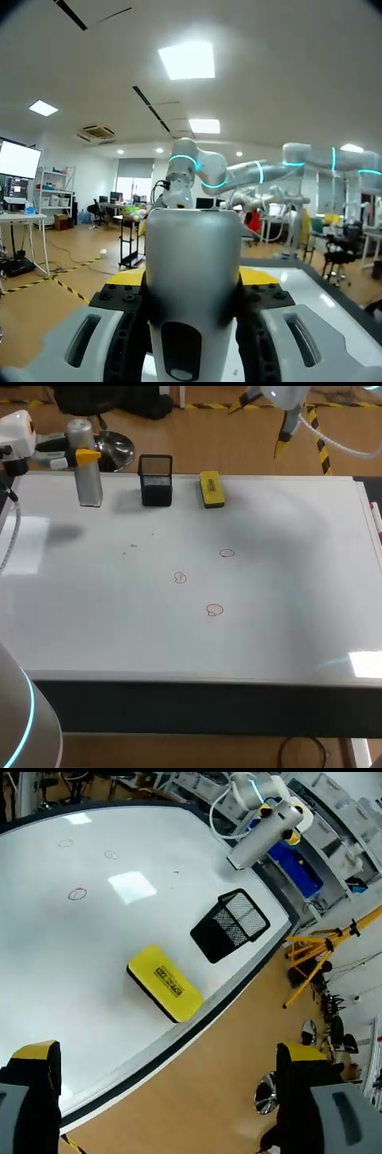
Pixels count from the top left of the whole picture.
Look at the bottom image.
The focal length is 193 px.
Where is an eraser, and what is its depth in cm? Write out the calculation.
Position in the image: (164, 983)
Opposite edges: (138, 953), (193, 1015)
Span in the image = √((193 - 138)² + (1015 - 953)²) = 83 px
Physical span ≈ 11.1 cm
Distance from the camera = focal length · physical span / span in the image = 193 · 11.1 / 83 = 25.8 cm
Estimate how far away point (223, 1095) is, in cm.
99.9
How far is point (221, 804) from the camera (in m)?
1.475
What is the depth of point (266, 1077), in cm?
113.9
